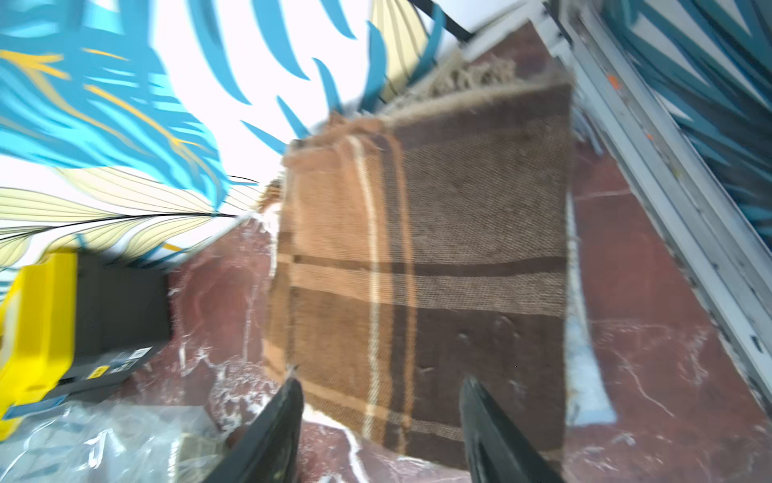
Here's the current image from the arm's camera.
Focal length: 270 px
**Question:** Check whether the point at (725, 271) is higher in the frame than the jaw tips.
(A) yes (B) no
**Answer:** A

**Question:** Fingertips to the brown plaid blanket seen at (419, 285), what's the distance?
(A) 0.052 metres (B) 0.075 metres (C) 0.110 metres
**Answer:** C

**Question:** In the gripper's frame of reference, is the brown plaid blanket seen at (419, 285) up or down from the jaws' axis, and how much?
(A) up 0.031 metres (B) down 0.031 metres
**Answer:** B

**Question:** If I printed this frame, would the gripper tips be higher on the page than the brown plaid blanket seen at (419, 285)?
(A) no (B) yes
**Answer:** A

